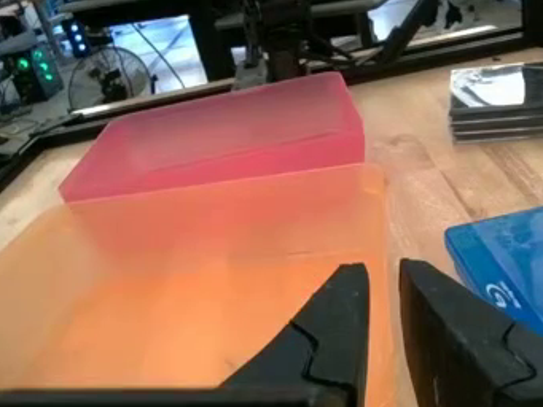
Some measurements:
Checking: how far is point <486, 356> from my camera right now?
(1) 63 mm
(2) 29 mm
-> 1
Is point <424, 377> located more distant from the camera compared to point <8, 59>?
(1) Yes
(2) No
-> 2
Quick check: how far is point <8, 59> from point <54, 358>?
(1) 4755 mm
(2) 2002 mm
(3) 3085 mm
(4) 7329 mm
-> 1
Which is at a greater distance from the camera, point <535, 234> or point <23, 256>?
(1) point <23, 256>
(2) point <535, 234>
-> 1
What's the distance from my viewpoint to point <193, 312>?
(1) 364 mm
(2) 240 mm
-> 1
Estimate the true distance between point <193, 312> and point <486, 356>.
(1) 315 mm
(2) 162 mm
-> 1
Distance of point <424, 377> relative to point <535, 234>?
(1) 231 mm
(2) 488 mm
-> 1
